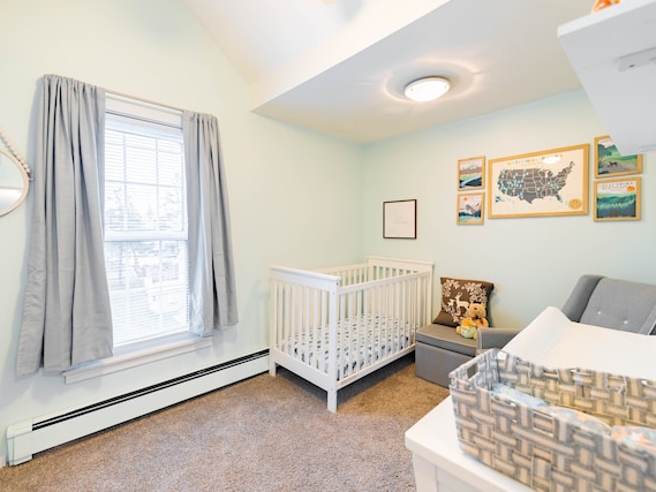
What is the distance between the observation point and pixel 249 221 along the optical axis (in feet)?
8.23

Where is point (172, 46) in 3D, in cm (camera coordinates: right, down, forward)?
(-105, -135, 208)

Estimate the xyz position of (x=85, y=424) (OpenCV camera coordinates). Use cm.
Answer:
(-141, 104, 180)

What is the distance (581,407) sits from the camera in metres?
0.64

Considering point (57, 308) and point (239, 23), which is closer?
point (57, 308)

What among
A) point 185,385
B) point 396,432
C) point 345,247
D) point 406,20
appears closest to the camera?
point 406,20

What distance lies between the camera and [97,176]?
1.74 m

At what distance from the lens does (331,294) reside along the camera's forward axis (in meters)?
2.05

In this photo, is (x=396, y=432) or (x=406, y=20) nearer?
(x=406, y=20)

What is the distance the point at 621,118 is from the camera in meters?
0.77

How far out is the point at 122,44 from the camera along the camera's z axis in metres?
1.89

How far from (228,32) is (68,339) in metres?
2.19

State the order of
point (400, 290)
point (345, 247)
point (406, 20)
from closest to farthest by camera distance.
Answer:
point (406, 20) → point (400, 290) → point (345, 247)

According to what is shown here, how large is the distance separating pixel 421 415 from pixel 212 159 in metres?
2.25

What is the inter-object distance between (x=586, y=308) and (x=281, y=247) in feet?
7.29

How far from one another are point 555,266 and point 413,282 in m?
1.07

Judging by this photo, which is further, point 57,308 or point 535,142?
point 535,142

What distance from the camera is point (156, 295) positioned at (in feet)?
6.93

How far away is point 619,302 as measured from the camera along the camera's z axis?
1672 millimetres

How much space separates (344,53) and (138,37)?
1322mm

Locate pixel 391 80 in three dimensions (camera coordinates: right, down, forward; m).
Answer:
(0.41, -1.08, 1.95)

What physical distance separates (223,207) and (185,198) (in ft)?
0.87

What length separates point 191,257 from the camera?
2.15 metres
